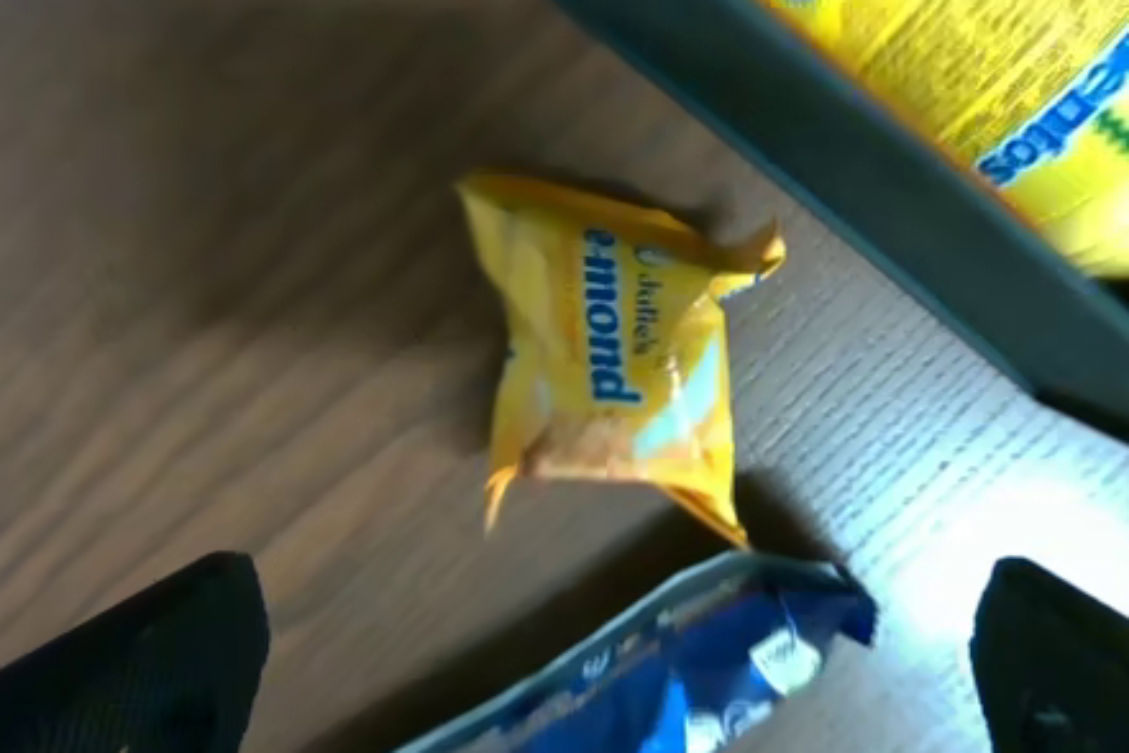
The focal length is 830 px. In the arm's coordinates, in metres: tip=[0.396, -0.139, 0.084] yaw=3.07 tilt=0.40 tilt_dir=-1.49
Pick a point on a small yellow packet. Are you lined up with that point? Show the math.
Small yellow packet: at (608, 357)
Where the gripper would land: (628, 471)
Error right in the picture: about -0.003 m
Error up in the picture: about 0.021 m
Picture right, in the arm's axes = (cos(yaw), sin(yaw)) = (cos(3.07), sin(3.07)) = (-0.997, 0.072)
Picture up, in the arm's axes = (-sin(yaw), cos(yaw)) = (-0.072, -0.997)
Move = error right * picture right + error up * picture up = -0.003 * (-0.997, 0.072) + 0.021 * (-0.072, -0.997) = (0.001, -0.021) m
Goal = tip + move = (0.396, -0.139) + (0.001, -0.021) = (0.397, -0.160) m
Length of the move = sqrt(0.001^2 + (-0.021)^2) = 0.021 m
Lined up (within 0.02 m)? 0.021 >= 0.02, so no
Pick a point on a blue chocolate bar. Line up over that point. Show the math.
Blue chocolate bar: at (669, 664)
Where the gripper would land: (628, 471)
Error right in the picture: about 0.008 m
Error up in the picture: about -0.043 m
Picture right, in the arm's axes = (cos(yaw), sin(yaw)) = (cos(3.07), sin(3.07)) = (-0.997, 0.072)
Picture up, in the arm's axes = (-sin(yaw), cos(yaw)) = (-0.072, -0.997)
Move = error right * picture right + error up * picture up = 0.008 * (-0.997, 0.072) + (-0.043) * (-0.072, -0.997) = (-0.005, 0.043) m
Goal = tip + move = (0.396, -0.139) + (-0.005, 0.043) = (0.391, -0.096) m
Length of the move = sqrt((-0.005)^2 + 0.043^2) = 0.043 m
Lined up before moving (within 0.02 m)? 0.043 >= 0.02, so no
